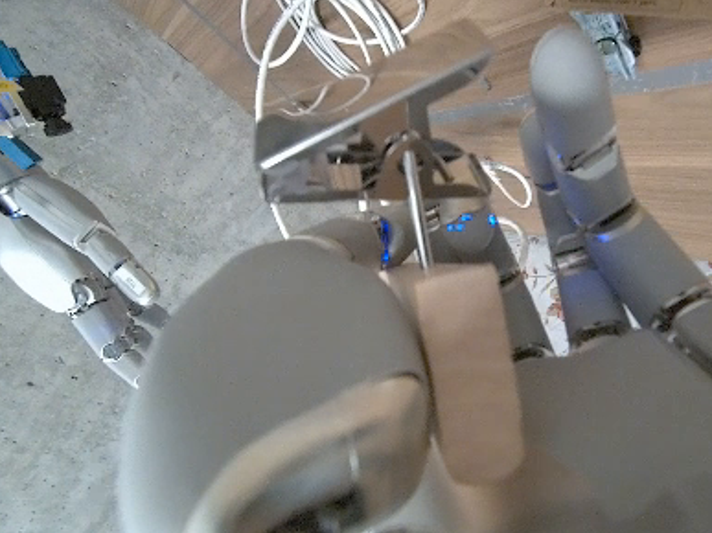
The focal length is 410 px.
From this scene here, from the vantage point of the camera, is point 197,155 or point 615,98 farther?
point 197,155

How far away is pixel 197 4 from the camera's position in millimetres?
614

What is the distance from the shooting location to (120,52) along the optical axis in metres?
0.794

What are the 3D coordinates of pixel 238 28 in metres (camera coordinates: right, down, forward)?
(-0.158, -0.308, 0.608)

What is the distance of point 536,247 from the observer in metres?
0.630

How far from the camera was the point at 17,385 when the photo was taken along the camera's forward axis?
811 millimetres

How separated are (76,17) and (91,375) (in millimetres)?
566

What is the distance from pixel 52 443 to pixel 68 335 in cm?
18.0

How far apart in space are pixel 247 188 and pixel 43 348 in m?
0.423

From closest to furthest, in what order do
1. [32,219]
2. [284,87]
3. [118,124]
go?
[32,219] < [284,87] < [118,124]

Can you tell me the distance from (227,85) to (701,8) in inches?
31.93

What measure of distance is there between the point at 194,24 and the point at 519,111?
0.538 meters

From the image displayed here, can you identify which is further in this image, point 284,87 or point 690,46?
point 284,87

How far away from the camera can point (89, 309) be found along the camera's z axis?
1.199ft

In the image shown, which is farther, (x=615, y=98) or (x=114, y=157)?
(x=114, y=157)

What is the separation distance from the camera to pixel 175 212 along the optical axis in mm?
876

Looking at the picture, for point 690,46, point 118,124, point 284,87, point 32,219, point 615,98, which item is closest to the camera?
point 690,46

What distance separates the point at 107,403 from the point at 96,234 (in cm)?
64.3

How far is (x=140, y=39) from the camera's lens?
805mm

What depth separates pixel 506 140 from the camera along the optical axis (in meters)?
0.450

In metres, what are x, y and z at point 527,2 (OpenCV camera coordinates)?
(0.130, -0.185, 0.287)

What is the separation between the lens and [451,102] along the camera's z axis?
44.9 cm

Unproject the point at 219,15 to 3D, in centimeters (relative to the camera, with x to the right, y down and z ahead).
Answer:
(-18.2, -32.1, 60.6)
